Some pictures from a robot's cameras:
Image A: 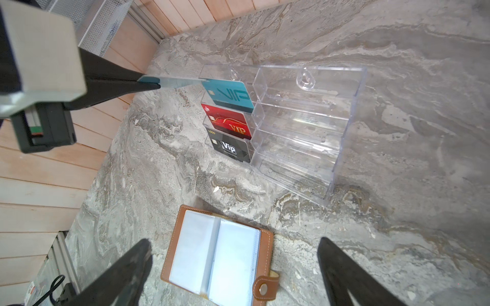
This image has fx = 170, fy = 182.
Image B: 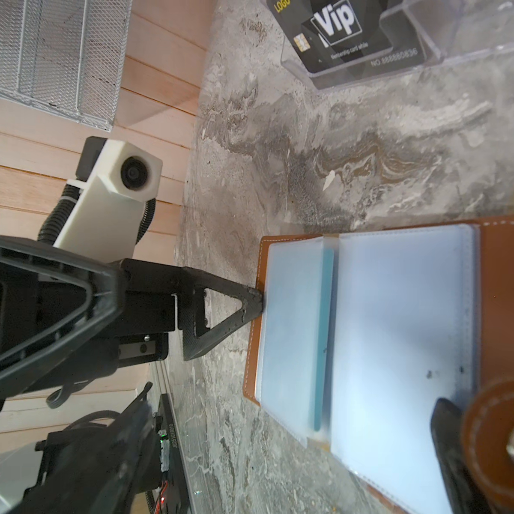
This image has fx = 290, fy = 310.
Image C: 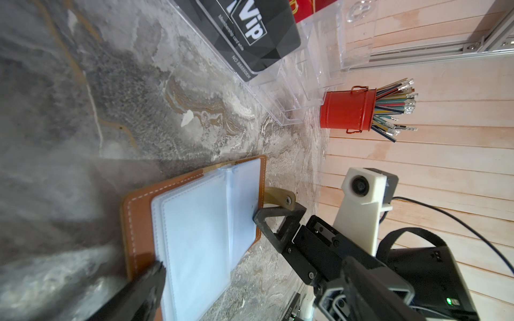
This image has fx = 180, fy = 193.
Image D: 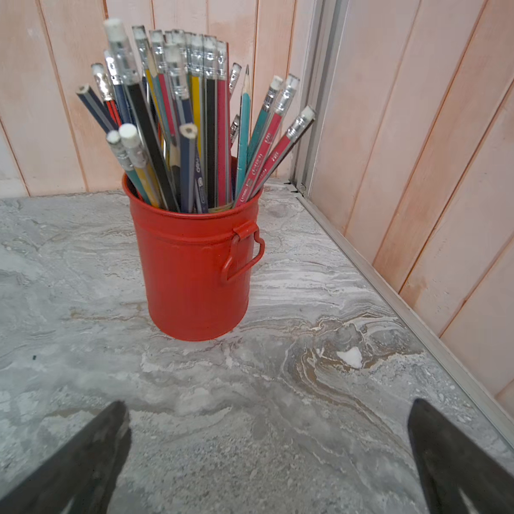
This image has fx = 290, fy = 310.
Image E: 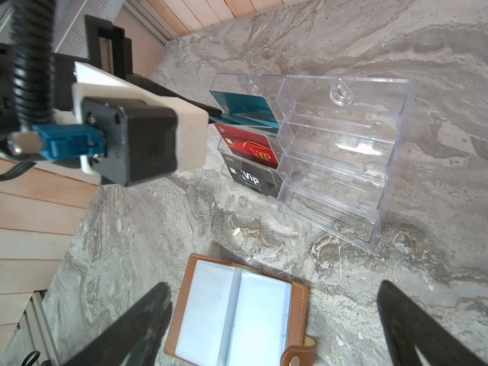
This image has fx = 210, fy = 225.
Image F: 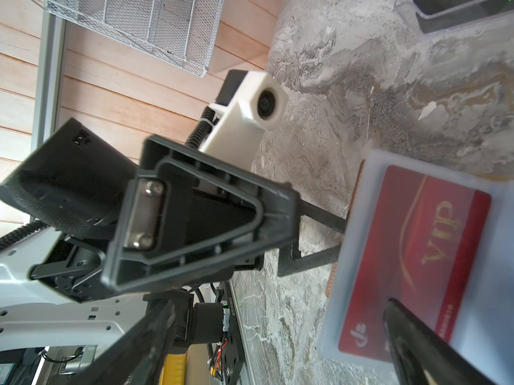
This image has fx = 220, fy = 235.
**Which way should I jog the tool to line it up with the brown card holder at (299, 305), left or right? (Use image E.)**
right

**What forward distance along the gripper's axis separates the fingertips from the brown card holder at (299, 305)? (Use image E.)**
7.0 cm

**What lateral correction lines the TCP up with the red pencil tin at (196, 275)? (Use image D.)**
left: 4.6 cm

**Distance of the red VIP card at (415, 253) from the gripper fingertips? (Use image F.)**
6.6 cm

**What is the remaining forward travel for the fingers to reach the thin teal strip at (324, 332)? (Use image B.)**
4.8 cm

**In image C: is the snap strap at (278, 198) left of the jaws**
no

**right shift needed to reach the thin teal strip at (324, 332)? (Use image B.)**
yes

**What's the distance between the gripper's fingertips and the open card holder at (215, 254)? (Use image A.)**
17.3 cm

